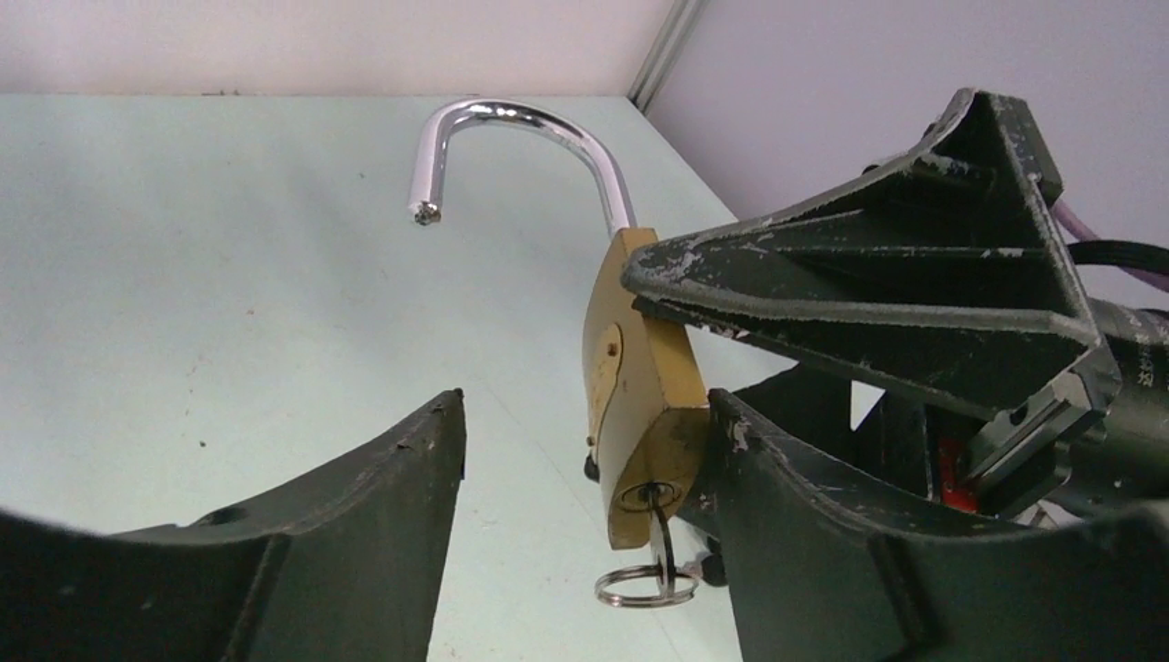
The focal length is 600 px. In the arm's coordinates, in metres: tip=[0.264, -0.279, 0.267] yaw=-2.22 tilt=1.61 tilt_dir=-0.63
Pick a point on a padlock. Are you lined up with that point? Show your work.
Padlock: at (643, 379)
Going straight down, the gripper lands at: (582, 407)
Error right in the image ≈ 0.000 m
Error up in the image ≈ -0.013 m (measured in the arm's xy plane; from this camera angle, the point appears above the landing spot)
Image right, in the arm's axes = (cos(yaw), sin(yaw)) = (cos(-2.22), sin(-2.22)) = (-0.605, -0.797)
Image up, in the arm's axes = (-sin(yaw), cos(yaw)) = (0.797, -0.605)
Move = error right × image right + error up × image up = 0.000 × (-0.605, -0.797) + (-0.013) × (0.797, -0.605) = (-0.010, 0.008) m
Target = tip + move = (0.264, -0.279) + (-0.010, 0.008) = (0.254, -0.271) m
Length of the move = √((-0.010)² + 0.008²) = 0.013 m
Lined up (within 0.02 m)? 0.013 < 0.02, so yes
